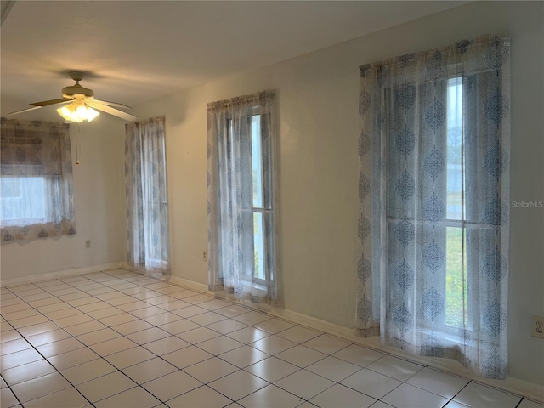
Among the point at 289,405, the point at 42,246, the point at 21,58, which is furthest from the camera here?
the point at 42,246

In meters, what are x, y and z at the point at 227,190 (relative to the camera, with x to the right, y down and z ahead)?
(-0.47, -0.14, 4.16)

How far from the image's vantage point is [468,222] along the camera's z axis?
244cm

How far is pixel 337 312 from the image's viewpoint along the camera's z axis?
3.29 m

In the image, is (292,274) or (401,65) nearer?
(401,65)

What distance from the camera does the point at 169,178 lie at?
5.04m

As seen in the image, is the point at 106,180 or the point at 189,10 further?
the point at 106,180

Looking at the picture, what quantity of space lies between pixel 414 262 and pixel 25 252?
4.95 metres

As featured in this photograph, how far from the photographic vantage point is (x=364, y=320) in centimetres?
296

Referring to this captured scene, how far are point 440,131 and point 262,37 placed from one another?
1.48 metres

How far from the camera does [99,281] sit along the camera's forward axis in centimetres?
526

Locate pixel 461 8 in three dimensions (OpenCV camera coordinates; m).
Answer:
(1.19, -1.24, 2.50)

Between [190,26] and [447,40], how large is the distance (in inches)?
67.8

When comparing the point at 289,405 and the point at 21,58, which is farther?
the point at 21,58

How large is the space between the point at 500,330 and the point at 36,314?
4.05 metres

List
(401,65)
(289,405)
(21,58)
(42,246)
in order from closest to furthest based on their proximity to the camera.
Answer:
1. (289,405)
2. (401,65)
3. (21,58)
4. (42,246)

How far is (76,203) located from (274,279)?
353 cm

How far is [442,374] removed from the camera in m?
2.61

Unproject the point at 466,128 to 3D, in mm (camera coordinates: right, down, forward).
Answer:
(1190, -461, 2428)

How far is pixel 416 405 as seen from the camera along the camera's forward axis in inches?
89.4

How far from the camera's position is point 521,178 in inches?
90.4

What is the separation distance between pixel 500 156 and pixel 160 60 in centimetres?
281

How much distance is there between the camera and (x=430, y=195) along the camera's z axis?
2.59 m
